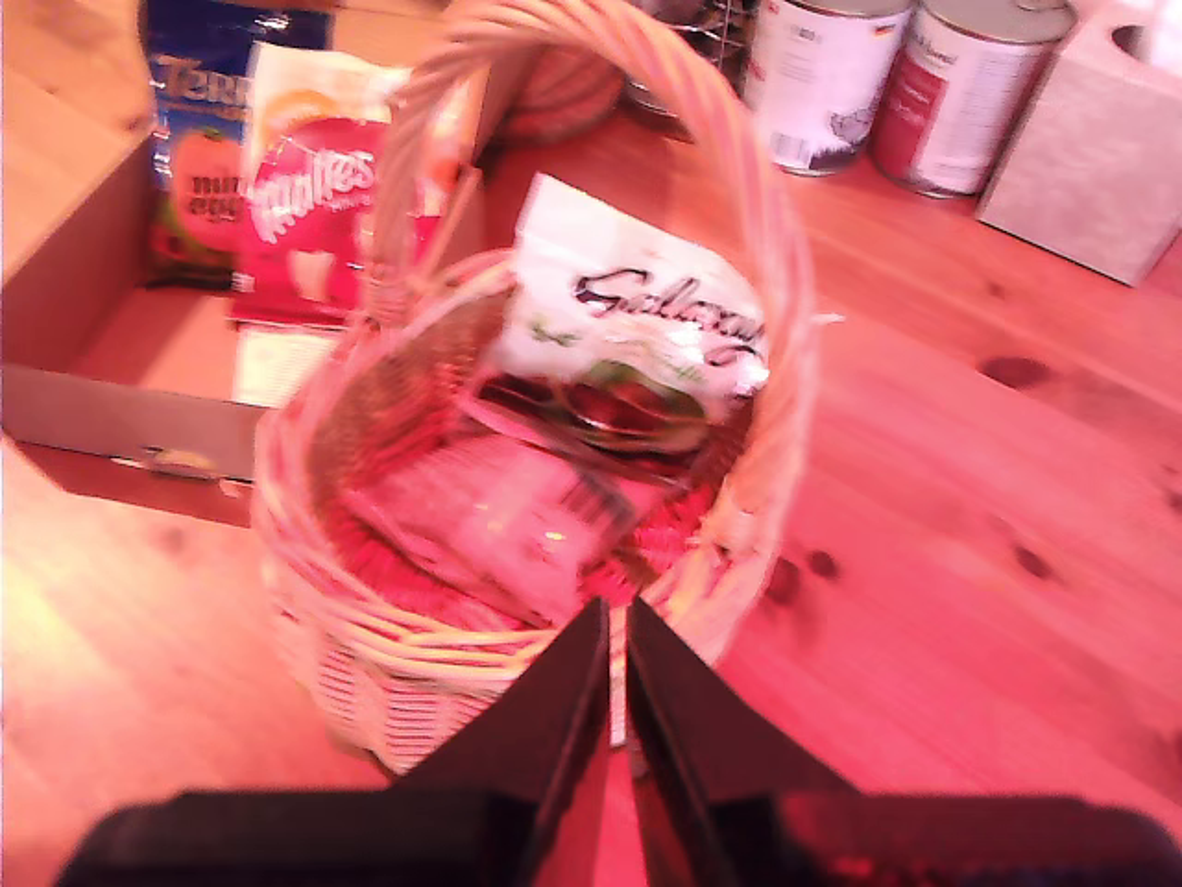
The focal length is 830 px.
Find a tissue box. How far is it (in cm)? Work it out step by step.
Location: (1085, 185)
Opposite edges: (1064, 253), (1147, 66)
Span in pixels = √((1147 − 1064)² + (253 − 66)²) = 205 px
Actual span ≈ 12.2 cm
Distance from the camera = focal length × actual span ÷ span in pixels = 830 × 12.2 ÷ 205 = 49.4 cm
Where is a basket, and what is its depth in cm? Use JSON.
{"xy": [396, 675], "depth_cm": 25.4}
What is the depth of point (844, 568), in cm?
40.7
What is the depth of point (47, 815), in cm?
32.0
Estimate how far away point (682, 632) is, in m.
0.258
